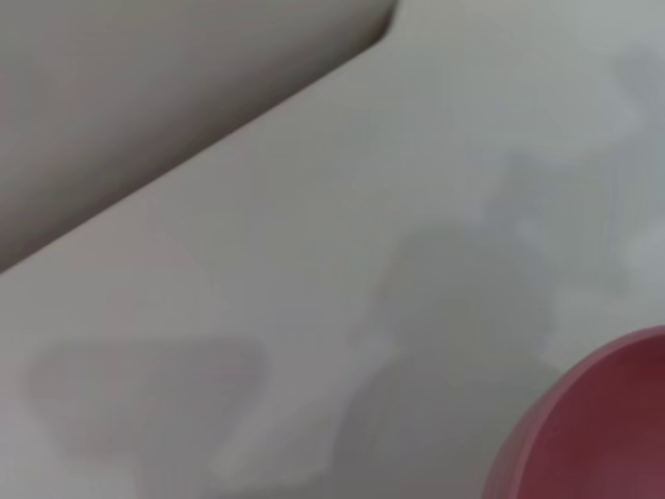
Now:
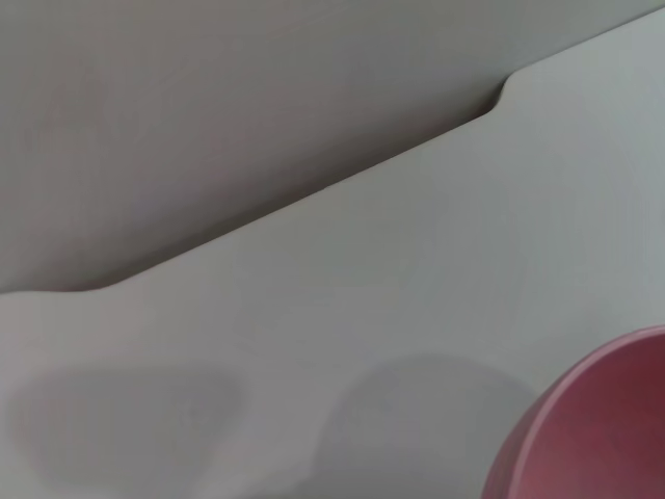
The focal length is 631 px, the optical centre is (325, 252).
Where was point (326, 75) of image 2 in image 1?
[189, 26]
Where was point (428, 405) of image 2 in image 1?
[339, 375]
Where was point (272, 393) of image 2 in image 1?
[169, 387]
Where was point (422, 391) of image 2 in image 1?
[332, 360]
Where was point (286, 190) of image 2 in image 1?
[178, 159]
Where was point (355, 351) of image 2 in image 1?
[258, 328]
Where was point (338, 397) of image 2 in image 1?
[241, 380]
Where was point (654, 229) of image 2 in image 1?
[575, 148]
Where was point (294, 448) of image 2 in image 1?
[195, 443]
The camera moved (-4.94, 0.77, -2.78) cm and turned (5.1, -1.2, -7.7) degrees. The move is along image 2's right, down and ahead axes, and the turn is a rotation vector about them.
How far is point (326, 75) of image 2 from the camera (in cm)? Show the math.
Match in image 1: (189, 26)
Lens distortion: small
Corrected for the turn = (189, 26) rotated by (-5.1, 1.2, 7.7) degrees = (233, 74)
Shift in x = 233 - 326 = -93 px
Pixels from centre = 233 - 325 = -92 px
Depth = (focal length * move right - pixels from centre * move ahead) / shift = (631 * (-4.94) - (-92) * (-2.78)) / (-93) = (-3117.14 - 255.76) / (-93) = -3372.9 / (-93) = 36.3 cm
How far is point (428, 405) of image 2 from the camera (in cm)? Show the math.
Match in image 1: (339, 375)
Lens distortion: small
Corrected for the turn = (339, 375) rotated by (-5.1, 1.2, 7.7) degrees = (332, 436)
Shift in x = 332 - 428 = -96 px
Pixels from centre = 332 - 325 = 7 px
Depth = (focal length * move right - pixels from centre * move ahead) / shift = (631 * (-4.94) - 7 * (-2.78)) / (-96) = (-3117.14 - (-19.46)) / (-96) = -3097.68 / (-96) = 32.3 cm
